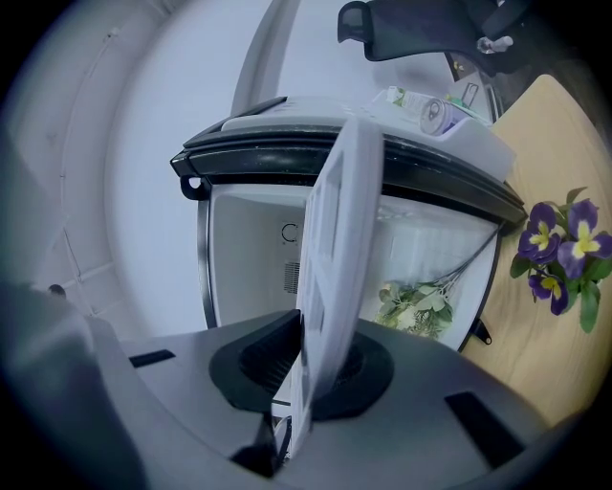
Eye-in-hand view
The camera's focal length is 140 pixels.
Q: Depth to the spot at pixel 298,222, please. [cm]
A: Approx. 33.5 centimetres.
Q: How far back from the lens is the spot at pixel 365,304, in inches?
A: Approx. 14.2 inches.
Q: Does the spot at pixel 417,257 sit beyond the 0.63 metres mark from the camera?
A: No.
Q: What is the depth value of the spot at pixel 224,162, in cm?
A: Approx. 10.9 centimetres.
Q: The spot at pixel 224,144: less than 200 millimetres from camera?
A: Yes.
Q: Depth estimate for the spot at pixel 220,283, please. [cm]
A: Approx. 17.4 centimetres.
